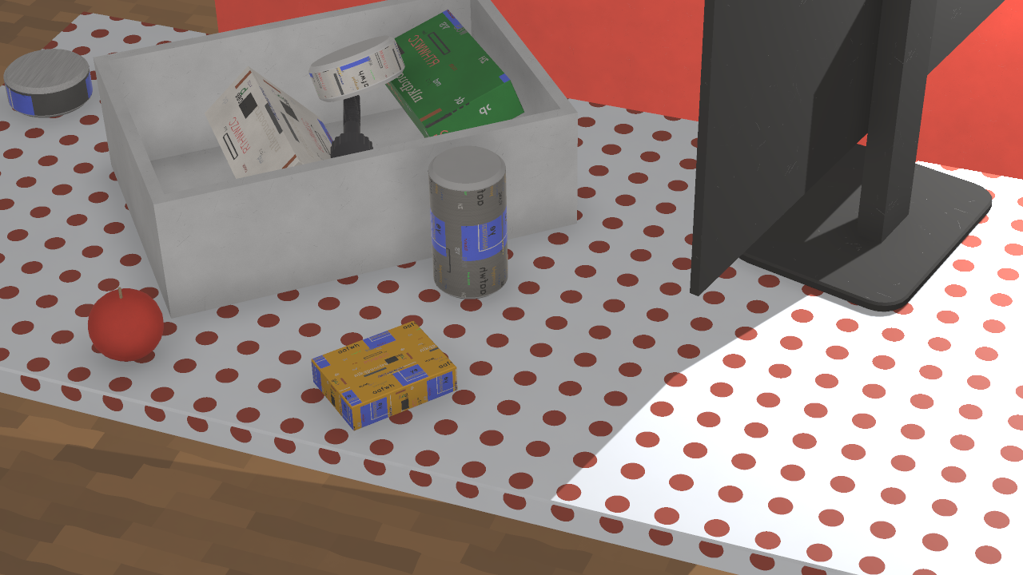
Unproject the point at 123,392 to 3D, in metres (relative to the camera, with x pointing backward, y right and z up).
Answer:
(-1.584, -0.320, -0.087)

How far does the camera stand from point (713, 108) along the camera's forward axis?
138.9cm

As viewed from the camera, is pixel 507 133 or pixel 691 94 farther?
pixel 691 94

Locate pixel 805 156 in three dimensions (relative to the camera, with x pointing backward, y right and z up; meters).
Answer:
(-1.568, 0.240, 0.107)

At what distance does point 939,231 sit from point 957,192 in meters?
0.068

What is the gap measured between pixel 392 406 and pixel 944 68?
0.872 m

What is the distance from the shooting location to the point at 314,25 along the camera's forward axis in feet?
6.028

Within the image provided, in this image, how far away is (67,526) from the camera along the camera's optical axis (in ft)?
8.129

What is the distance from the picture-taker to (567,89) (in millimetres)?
2306

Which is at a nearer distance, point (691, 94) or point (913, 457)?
point (913, 457)

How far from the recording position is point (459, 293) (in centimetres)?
167.1

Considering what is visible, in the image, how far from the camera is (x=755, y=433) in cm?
153.2

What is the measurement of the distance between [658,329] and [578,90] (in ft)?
2.350

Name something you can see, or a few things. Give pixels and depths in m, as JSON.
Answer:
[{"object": "can", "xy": [356, 69], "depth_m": 1.732}, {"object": "bolt", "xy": [351, 131], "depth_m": 1.736}]

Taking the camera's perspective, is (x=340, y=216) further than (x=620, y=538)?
Yes

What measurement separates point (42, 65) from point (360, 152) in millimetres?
465

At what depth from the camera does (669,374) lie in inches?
62.65

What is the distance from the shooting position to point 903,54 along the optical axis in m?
1.601
